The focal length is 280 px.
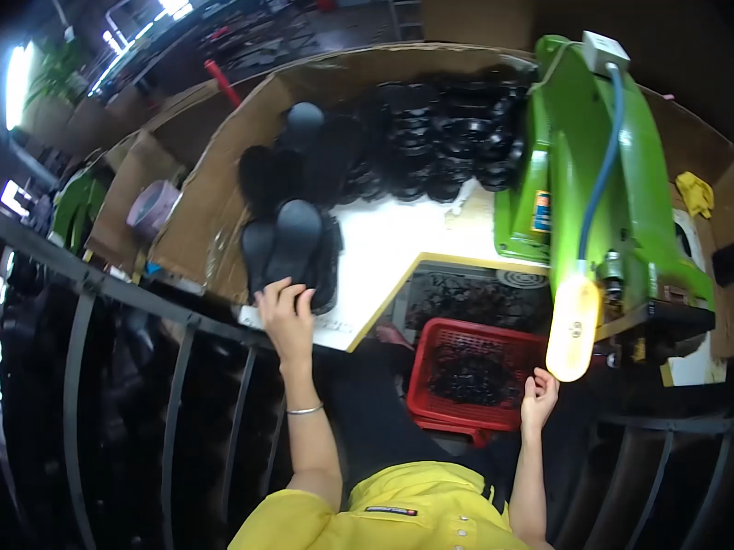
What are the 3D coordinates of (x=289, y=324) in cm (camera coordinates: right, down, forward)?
(-10.7, 6.8, 37.6)

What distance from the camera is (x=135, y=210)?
0.746 metres

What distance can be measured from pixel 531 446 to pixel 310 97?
0.921 m

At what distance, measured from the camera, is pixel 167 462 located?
0.401 m

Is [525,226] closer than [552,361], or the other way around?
[552,361]

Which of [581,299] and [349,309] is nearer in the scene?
[581,299]

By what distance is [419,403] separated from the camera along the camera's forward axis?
1007mm

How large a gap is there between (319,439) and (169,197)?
803mm

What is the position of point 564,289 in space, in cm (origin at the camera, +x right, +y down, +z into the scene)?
(14.4, 1.0, 17.1)

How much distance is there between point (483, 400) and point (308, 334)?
943 mm

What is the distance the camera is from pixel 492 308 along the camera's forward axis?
1.209 m

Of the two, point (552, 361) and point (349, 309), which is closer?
point (552, 361)

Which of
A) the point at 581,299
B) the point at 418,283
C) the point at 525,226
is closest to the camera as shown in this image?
the point at 581,299

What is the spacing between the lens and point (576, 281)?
16.4cm

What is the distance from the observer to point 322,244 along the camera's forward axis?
0.510 meters

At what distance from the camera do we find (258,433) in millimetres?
780

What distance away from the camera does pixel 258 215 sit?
551 millimetres

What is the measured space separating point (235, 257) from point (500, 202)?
0.564 metres

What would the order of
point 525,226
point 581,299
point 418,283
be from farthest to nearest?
point 418,283 → point 525,226 → point 581,299

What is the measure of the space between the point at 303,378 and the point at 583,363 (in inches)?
13.89

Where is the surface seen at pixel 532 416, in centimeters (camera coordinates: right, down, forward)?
(28.6, 24.5, 38.5)

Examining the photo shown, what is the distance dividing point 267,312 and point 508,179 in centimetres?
48.8

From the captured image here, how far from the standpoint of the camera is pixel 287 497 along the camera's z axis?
0.236 m
